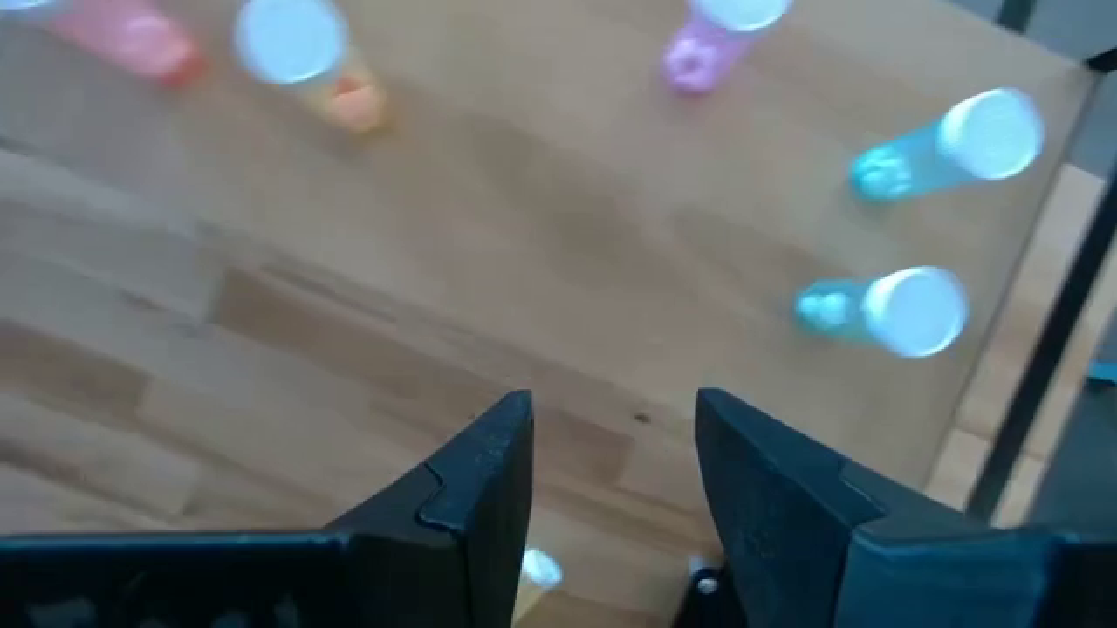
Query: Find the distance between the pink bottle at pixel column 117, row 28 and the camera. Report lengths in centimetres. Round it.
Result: Around 19 cm.
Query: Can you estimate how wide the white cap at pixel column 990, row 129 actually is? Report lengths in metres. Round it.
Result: Around 0.03 m.
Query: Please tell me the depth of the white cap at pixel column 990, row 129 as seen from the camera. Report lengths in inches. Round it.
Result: Around 7 in.
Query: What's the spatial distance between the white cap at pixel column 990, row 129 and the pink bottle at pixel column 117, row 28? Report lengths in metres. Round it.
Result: Around 0.28 m.
